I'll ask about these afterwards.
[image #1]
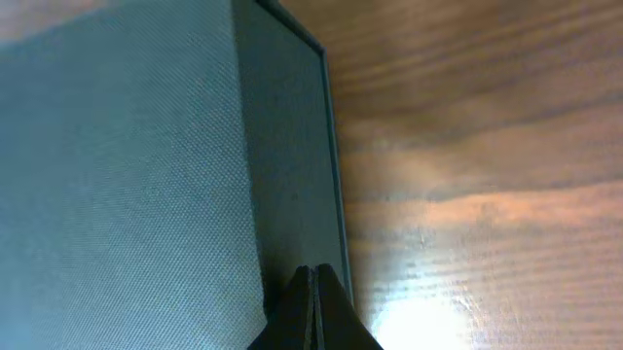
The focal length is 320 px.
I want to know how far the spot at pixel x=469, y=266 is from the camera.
5.7 in.
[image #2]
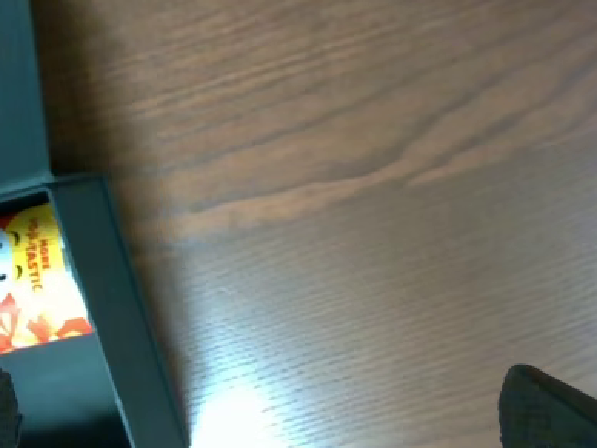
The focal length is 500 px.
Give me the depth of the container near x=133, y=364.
9.5 in.
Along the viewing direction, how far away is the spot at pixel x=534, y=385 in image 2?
3.5 in.
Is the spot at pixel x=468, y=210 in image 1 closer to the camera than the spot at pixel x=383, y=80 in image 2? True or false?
True.
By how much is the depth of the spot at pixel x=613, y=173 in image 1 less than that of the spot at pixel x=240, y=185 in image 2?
6.3 in.
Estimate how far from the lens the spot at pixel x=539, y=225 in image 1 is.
5.3 in.
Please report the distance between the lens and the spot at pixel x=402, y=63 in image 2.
11.2 in.
